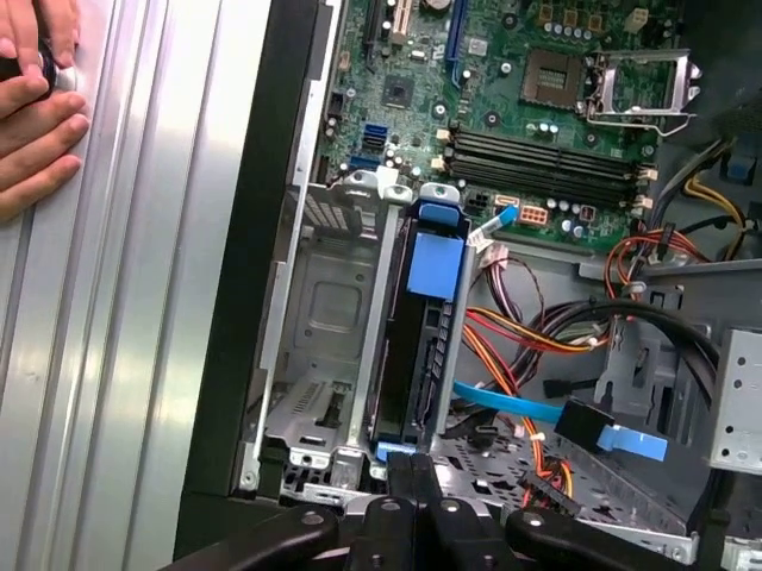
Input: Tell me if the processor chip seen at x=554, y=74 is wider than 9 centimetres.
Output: no
